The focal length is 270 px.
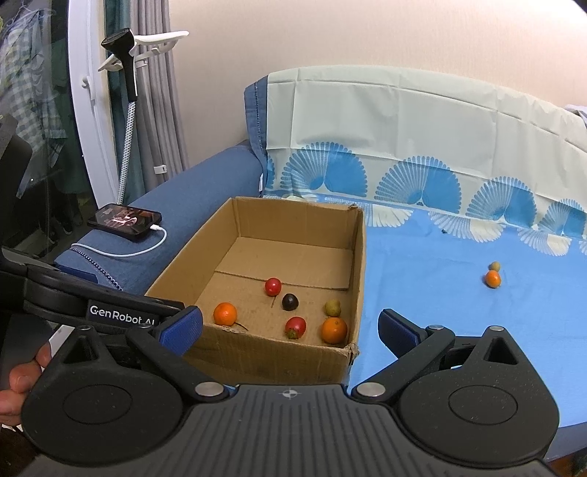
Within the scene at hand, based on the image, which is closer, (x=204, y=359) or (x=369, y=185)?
(x=204, y=359)

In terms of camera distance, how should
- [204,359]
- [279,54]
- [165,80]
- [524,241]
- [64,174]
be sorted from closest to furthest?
[204,359]
[524,241]
[279,54]
[165,80]
[64,174]

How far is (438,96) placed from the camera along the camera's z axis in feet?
2.041

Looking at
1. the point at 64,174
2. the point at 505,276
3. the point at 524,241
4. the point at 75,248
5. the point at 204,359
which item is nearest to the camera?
the point at 204,359

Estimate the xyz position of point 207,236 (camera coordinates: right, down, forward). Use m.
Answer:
(-0.156, -0.018, 0.494)

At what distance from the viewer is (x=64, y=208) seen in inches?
59.51

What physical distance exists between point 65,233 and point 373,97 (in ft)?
7.757

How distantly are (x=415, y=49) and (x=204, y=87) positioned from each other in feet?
2.724

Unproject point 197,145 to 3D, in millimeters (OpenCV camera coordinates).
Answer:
(-417, -448, 1121)

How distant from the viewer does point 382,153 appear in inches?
28.95

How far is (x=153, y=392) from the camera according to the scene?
5.2cm

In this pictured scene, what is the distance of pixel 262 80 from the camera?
2.471 ft

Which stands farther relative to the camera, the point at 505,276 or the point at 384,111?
the point at 384,111

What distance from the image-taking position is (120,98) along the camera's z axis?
75.9cm

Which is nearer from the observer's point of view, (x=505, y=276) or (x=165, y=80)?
(x=505, y=276)

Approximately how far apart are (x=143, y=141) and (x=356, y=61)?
80.0cm

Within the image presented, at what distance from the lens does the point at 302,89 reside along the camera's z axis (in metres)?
0.727

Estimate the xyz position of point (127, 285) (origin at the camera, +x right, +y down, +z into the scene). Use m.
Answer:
(-0.250, 0.060, 0.363)

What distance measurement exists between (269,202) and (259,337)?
1.131 ft

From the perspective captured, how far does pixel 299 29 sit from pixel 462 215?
827mm

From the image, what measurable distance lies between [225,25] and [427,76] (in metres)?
0.763

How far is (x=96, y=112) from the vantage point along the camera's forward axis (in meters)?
0.838

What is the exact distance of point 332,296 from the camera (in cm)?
47.1
